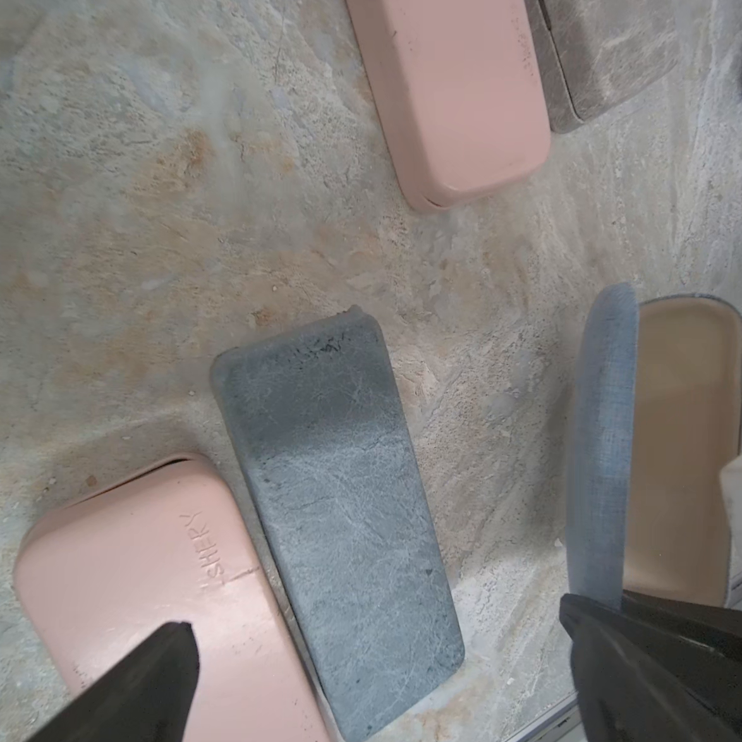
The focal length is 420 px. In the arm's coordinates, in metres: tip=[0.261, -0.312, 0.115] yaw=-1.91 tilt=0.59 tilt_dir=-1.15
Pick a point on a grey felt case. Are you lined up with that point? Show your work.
Grey felt case: at (304, 388)
Where the gripper would land: (305, 529)
Gap right in the image ~ 0.001 m
Gap up in the image ~ 0.049 m
Image right, in the arm's axes = (cos(yaw), sin(yaw)) = (cos(-1.91), sin(-1.91)) = (-0.333, -0.943)
Image up, in the arm's axes = (-sin(yaw), cos(yaw)) = (0.943, -0.333)
Move = gap right * image right + gap up * image up = 0.001 * (-0.333, -0.943) + 0.049 * (0.943, -0.333) = (0.046, -0.017) m
New position = tip + move = (0.261, -0.312) + (0.046, -0.017) = (0.307, -0.329) m
Distance to move = sqrt(0.046**2 + (-0.017)**2) = 0.049 m
Lined up (within 0.02 m)? 0.049 >= 0.02, so no
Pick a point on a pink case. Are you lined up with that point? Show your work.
Pink case: at (447, 54)
Where the gripper would land: (305, 529)
Gap right in the image ~ 0.060 m
Gap up in the image ~ 0.171 m
Image right, in the arm's axes = (cos(yaw), sin(yaw)) = (cos(-1.91), sin(-1.91)) = (-0.333, -0.943)
Image up, in the arm's axes = (-sin(yaw), cos(yaw)) = (0.943, -0.333)
Move = gap right * image right + gap up * image up = 0.060 * (-0.333, -0.943) + 0.171 * (0.943, -0.333) = (0.141, -0.114) m
New position = tip + move = (0.261, -0.312) + (0.141, -0.114) = (0.402, -0.426) m
Distance to move = sqrt(0.141**2 + (-0.114)**2) = 0.181 m
Lined up (within 0.02 m)? 0.181 >= 0.02, so no
